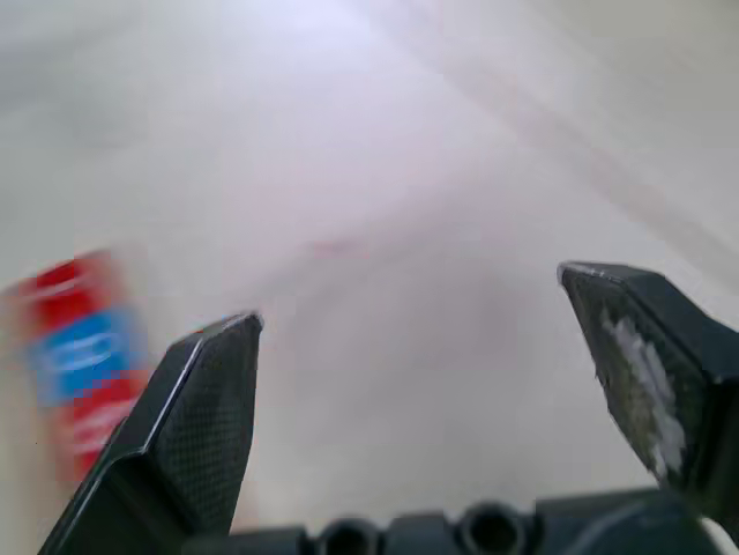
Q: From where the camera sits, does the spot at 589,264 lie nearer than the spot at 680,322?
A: No
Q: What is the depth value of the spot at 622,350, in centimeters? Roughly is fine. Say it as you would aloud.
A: Seven centimetres
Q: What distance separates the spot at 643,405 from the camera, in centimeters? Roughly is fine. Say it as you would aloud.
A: Seven centimetres
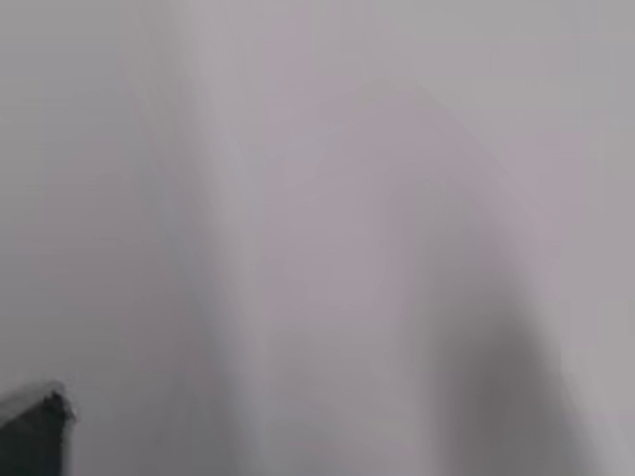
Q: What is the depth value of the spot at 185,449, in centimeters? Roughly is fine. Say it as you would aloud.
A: Thirteen centimetres
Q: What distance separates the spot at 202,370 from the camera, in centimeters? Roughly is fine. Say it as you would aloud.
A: Thirteen centimetres
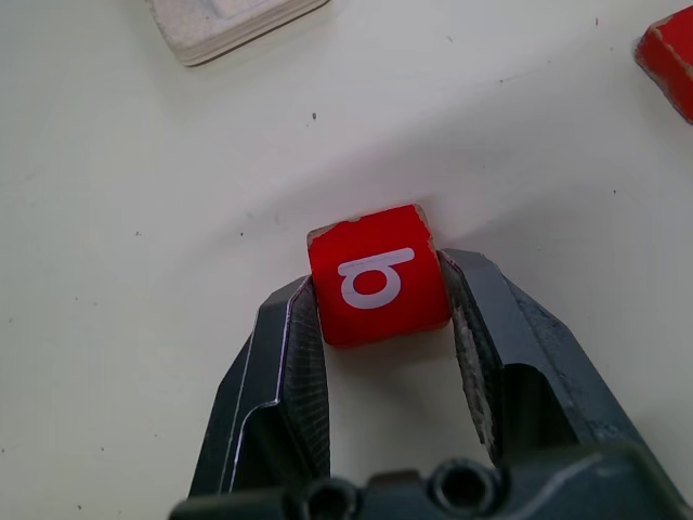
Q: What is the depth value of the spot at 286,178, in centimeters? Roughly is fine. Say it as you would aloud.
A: Twelve centimetres
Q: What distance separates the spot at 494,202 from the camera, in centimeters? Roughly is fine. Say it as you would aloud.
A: Eleven centimetres
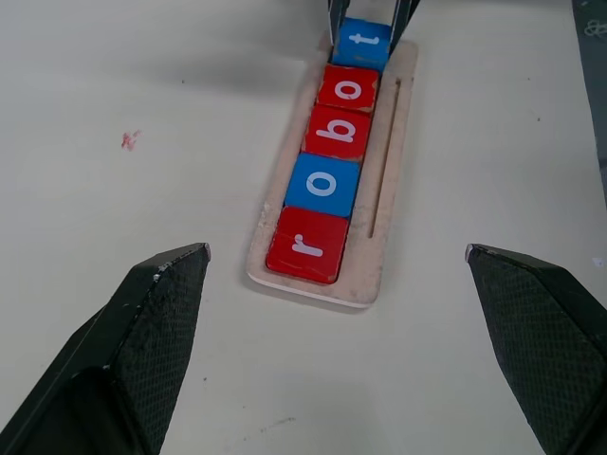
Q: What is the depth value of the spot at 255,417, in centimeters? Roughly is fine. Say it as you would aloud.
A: Fourteen centimetres
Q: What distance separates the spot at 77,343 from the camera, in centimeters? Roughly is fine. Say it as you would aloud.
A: Six centimetres
